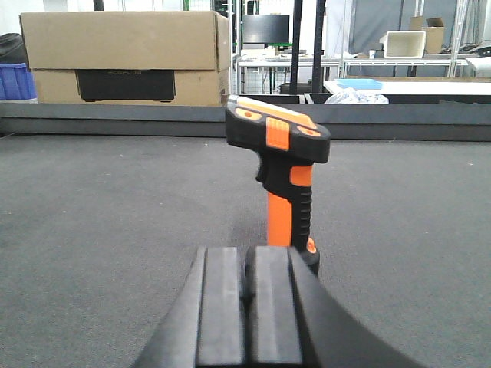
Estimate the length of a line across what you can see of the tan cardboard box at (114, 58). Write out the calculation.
Real span ≈ 50.2 cm
Endpoints: (28, 58), (229, 58)
Apparent span = 229 − 28 = 201 px
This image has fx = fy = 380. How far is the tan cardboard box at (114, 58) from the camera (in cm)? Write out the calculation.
Depth = focal length × real span / apparent span = 380 × 50.2 / 201 = 94.9 cm
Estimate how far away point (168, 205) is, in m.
0.574
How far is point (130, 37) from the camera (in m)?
0.922
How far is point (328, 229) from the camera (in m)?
0.500
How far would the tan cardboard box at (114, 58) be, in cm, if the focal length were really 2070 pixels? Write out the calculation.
Depth = focal length × real span / apparent span = 2070 × 50.2 / 201 = 517.0 cm
